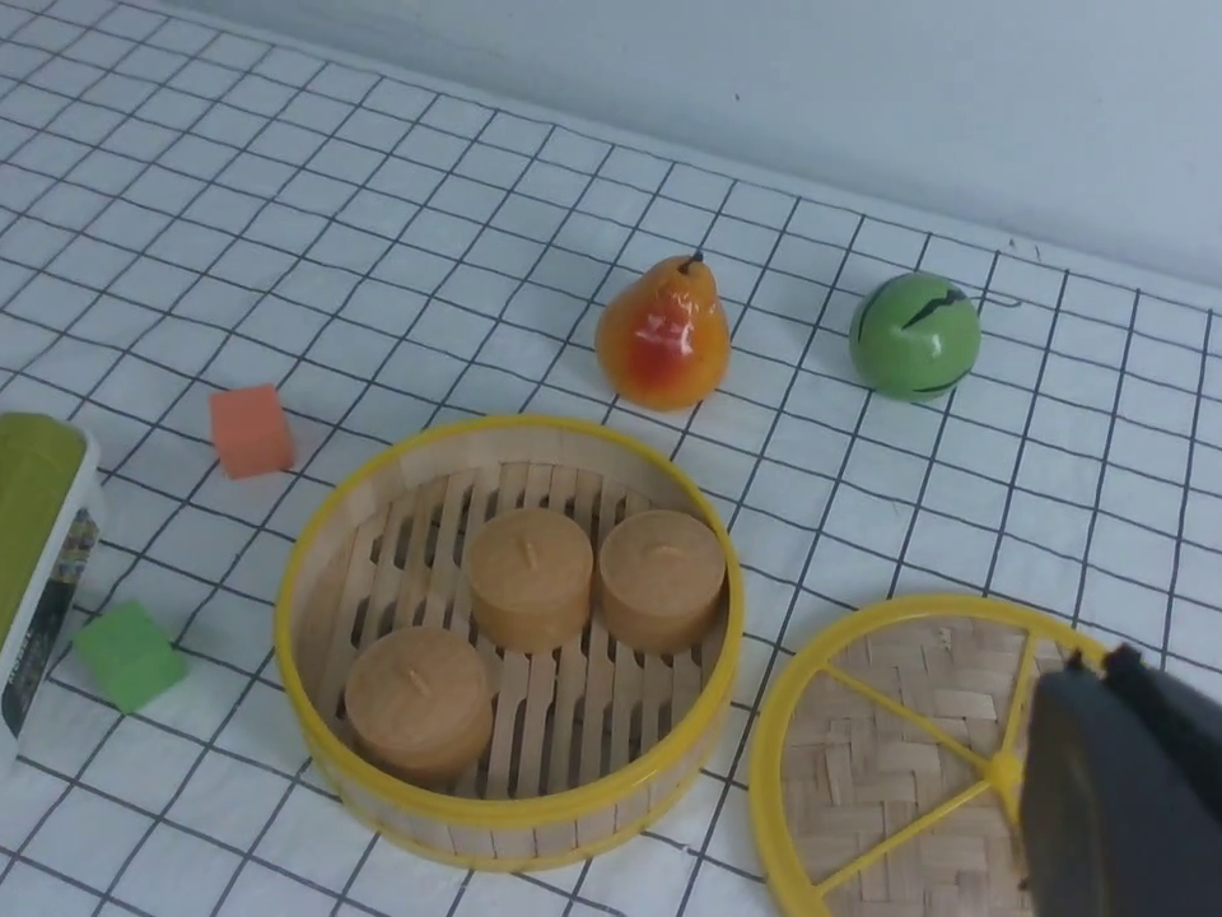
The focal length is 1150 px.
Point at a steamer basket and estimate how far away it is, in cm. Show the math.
Position in the image: (612, 711)
Edge pixels: (508, 417), (508, 870)
Span in the image = 870 - 417 = 453 px
Actual span ~ 23.2 cm
Depth = focal length * actual span / span in the image = 1150 * 23.2 / 453 = 58.9 cm
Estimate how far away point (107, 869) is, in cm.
53.8
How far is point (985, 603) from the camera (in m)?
0.612
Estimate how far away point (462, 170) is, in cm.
86.1
